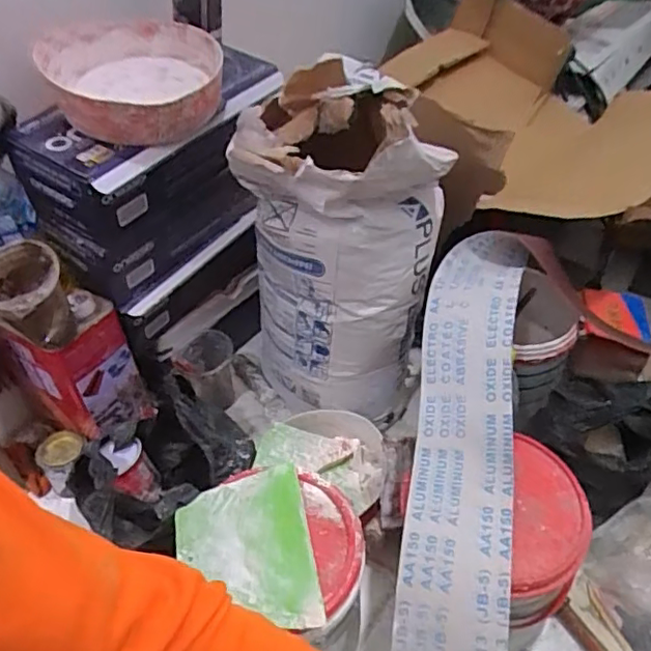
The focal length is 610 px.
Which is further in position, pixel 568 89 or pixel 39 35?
pixel 568 89

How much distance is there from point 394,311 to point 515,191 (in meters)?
0.382

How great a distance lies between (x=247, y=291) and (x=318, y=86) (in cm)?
45.2

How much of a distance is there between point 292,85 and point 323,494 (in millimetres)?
428

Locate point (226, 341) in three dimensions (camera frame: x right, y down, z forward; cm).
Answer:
(-15.1, 2.5, 93.9)

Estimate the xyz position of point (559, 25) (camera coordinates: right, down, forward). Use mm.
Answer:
(509, -654, 1339)

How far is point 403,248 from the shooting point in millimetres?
708

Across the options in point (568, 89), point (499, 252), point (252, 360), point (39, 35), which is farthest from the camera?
point (568, 89)

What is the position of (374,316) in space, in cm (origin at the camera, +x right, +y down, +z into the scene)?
(6.0, -1.1, 74.8)

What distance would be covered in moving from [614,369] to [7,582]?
847mm

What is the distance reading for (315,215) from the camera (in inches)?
27.21

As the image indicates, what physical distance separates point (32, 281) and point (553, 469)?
618mm

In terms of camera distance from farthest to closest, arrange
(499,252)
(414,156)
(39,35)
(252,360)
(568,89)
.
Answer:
1. (568,89)
2. (252,360)
3. (499,252)
4. (39,35)
5. (414,156)

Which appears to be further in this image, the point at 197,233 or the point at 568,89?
the point at 568,89

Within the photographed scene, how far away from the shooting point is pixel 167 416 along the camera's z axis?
0.876 meters

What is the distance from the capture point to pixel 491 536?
582 mm

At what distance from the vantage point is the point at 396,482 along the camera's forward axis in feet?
2.451

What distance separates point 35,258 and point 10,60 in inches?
8.70

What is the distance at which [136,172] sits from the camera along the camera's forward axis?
67.8 cm

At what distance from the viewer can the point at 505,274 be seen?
2.485ft

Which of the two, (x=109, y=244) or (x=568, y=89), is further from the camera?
(x=568, y=89)

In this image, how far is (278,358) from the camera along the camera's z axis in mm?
867

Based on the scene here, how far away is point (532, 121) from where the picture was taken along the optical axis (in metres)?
1.092
